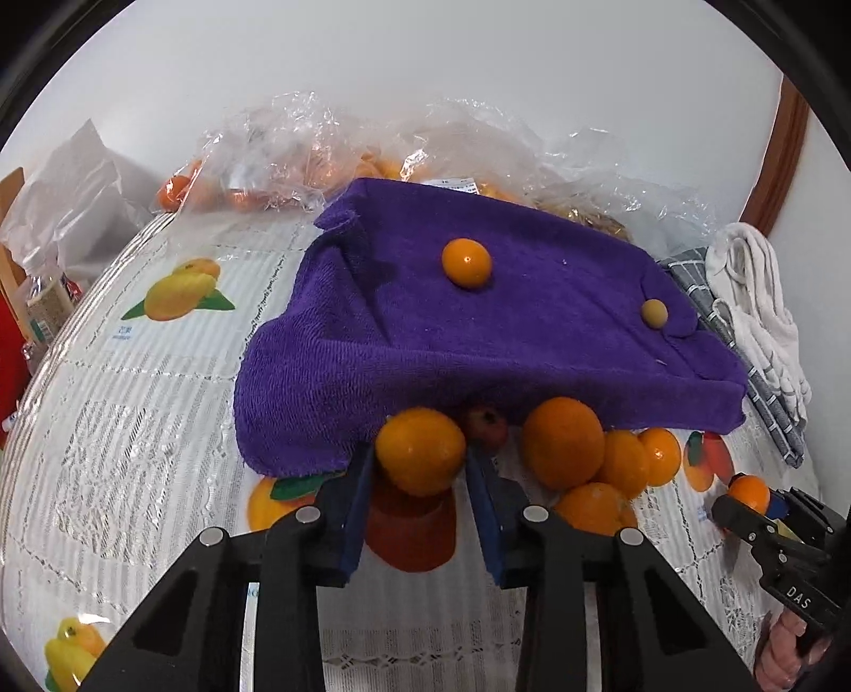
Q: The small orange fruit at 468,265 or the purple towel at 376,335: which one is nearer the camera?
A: purple towel
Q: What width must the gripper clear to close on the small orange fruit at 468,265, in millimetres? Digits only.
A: 32
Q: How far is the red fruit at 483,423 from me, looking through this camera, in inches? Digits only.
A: 5.2
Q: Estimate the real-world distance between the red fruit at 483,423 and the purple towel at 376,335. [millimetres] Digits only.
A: 66
